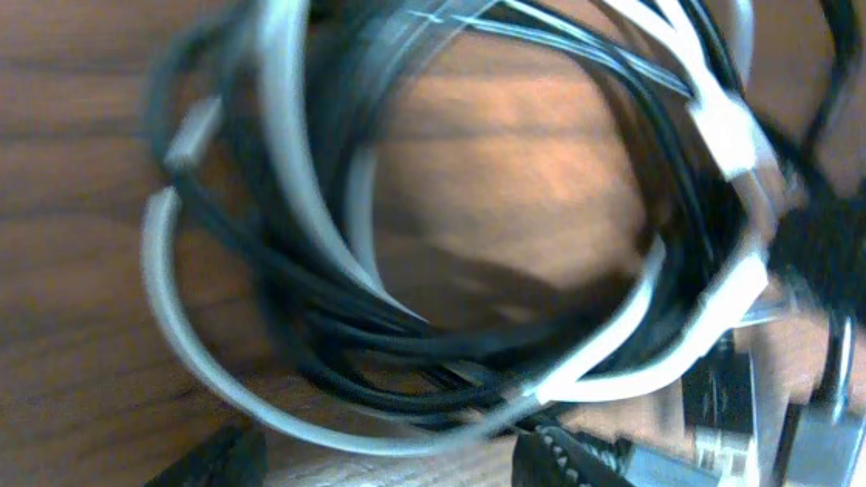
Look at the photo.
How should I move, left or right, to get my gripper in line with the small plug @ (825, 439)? Right
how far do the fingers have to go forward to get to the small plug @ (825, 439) Roughly 2.0 centimeters
